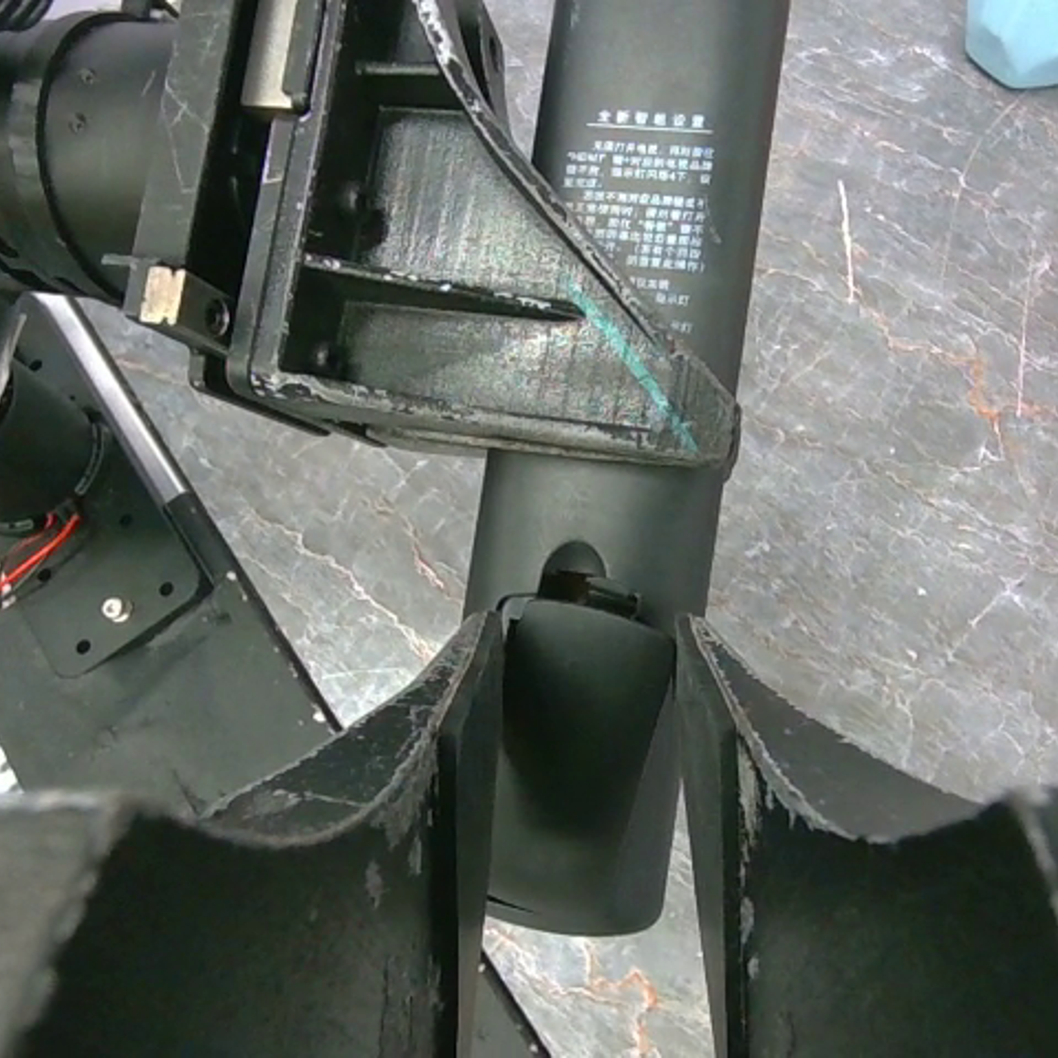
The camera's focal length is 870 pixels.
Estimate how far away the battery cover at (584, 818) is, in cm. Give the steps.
Actual size ≈ 5.4 cm
Edges: (577, 936), (598, 608)
Apparent size = √((598 − 577)² + (936 − 608)²) = 329 px
Distance = focal length × actual size ÷ apparent size = 870 × 5.4 ÷ 329 = 14.3 cm
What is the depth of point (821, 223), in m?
0.410
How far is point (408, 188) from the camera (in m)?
0.143
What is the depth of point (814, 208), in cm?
41.3
